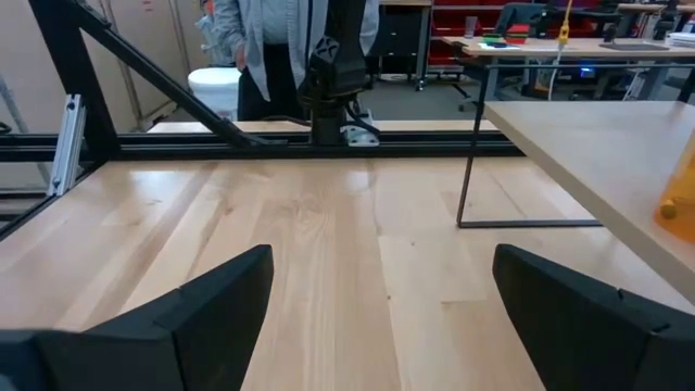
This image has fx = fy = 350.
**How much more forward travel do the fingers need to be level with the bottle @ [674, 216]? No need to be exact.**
5 cm.

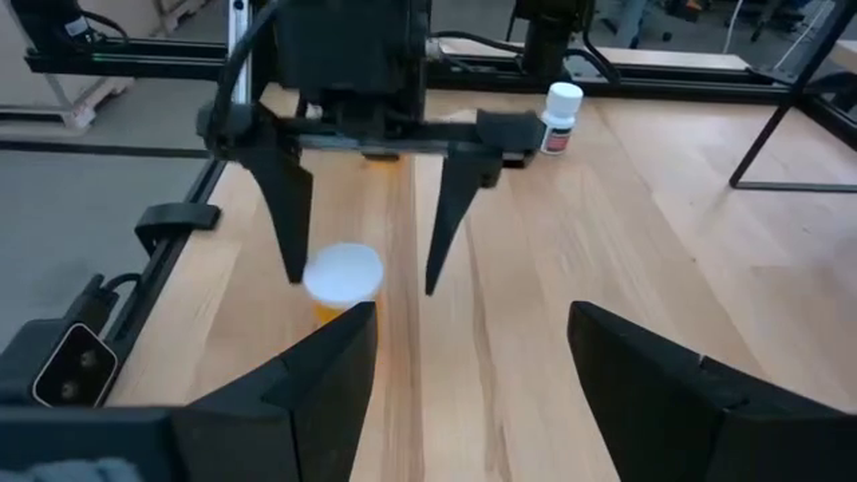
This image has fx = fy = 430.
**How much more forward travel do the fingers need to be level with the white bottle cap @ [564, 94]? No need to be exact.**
35 cm.

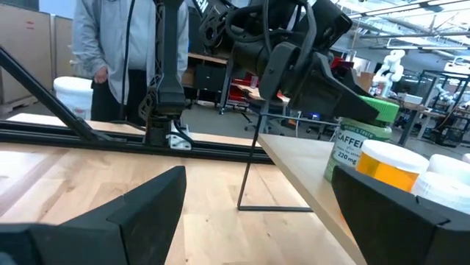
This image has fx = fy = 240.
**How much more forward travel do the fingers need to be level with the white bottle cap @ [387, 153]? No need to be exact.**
7 cm.

